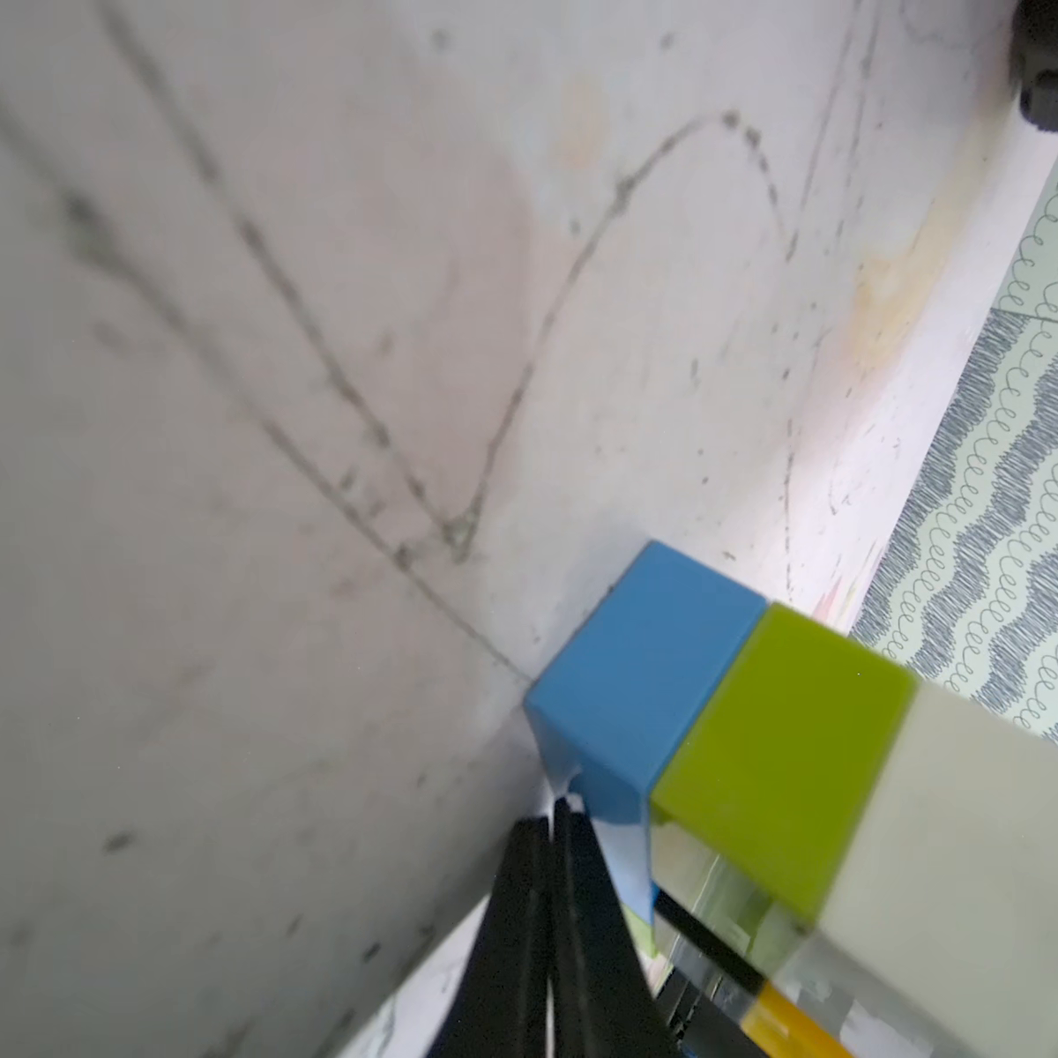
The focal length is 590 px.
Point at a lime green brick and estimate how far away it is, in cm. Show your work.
Pixel: (769, 777)
Edge pixels: (731, 861), (846, 638)
Size in pixels = sqrt((846 - 731)**2 + (861 - 638)**2) = 251 px
Real size ~ 3.1 cm
Distance = focal length * real size / size in pixels = 590 * 3.1 / 251 = 7.3 cm
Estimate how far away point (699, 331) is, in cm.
7.9
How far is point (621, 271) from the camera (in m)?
0.060
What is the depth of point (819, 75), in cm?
7.9
